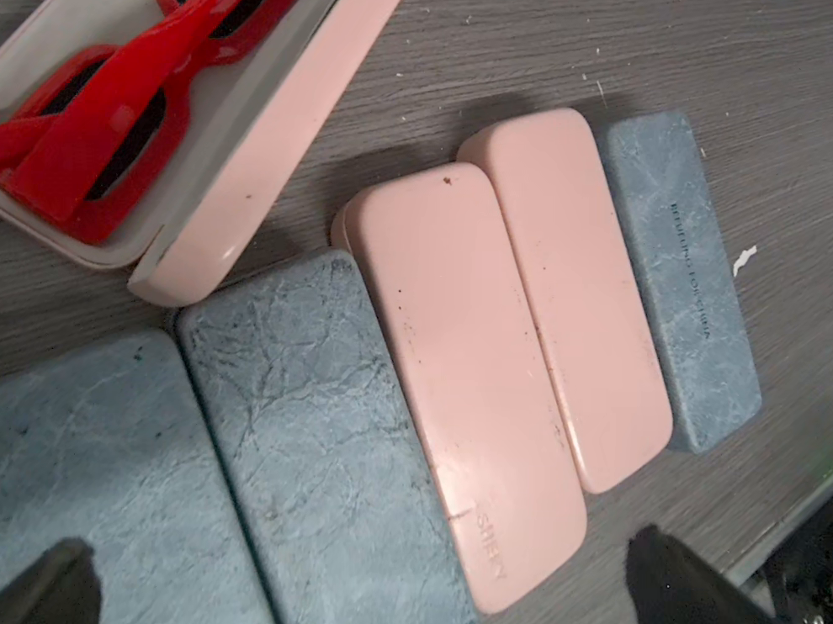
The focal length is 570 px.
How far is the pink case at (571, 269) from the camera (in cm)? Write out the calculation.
True size ≈ 16.0 cm
Endpoints: (515, 119), (645, 463)
Apparent size = √((645 - 515)² + (463 - 119)²) = 368 px
Depth = focal length · true size / apparent size = 570 · 16.0 / 368 = 24.8 cm
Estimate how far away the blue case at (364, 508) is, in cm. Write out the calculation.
True size ≈ 6.6 cm
Endpoints: (253, 549), (434, 484)
Apparent size = √((434 - 253)² + (549 - 484)²) = 192 px
Depth = focal length · true size / apparent size = 570 · 6.6 / 192 = 19.6 cm
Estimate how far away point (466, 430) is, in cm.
21.6
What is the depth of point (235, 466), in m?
0.175
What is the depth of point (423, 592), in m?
0.197
